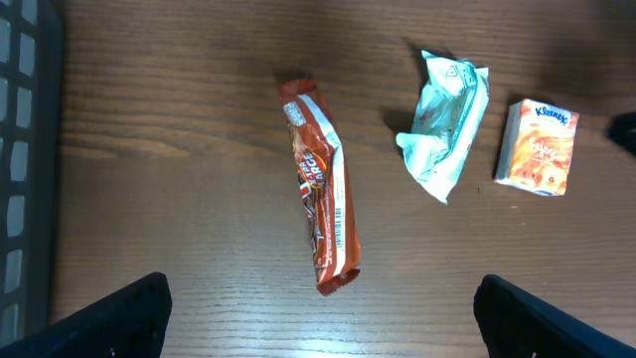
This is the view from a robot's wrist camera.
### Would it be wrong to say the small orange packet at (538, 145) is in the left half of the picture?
Yes

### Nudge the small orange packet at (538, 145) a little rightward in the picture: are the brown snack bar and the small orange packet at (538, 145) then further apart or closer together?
Further apart

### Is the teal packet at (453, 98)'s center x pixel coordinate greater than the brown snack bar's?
Yes

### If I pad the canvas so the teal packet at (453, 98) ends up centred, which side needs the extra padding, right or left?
Right

